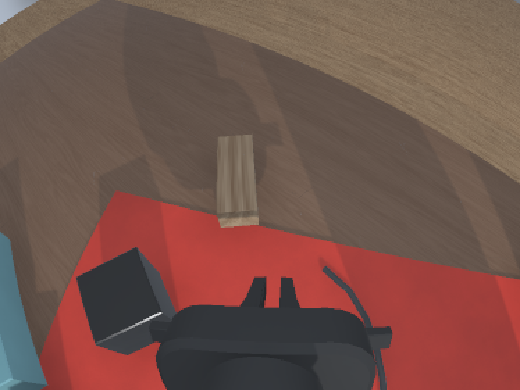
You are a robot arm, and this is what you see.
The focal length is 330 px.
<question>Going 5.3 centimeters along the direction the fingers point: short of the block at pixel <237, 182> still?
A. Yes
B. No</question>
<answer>A. Yes</answer>
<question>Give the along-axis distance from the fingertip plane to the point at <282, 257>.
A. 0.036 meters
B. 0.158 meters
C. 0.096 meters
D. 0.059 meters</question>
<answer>D. 0.059 meters</answer>
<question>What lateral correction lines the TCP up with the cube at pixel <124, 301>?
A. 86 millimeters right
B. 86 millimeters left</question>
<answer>B. 86 millimeters left</answer>
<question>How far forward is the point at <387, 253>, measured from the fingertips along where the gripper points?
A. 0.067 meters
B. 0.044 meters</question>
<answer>A. 0.067 meters</answer>
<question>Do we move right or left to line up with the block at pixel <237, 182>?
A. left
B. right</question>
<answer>A. left</answer>
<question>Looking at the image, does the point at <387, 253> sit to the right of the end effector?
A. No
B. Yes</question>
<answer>B. Yes</answer>
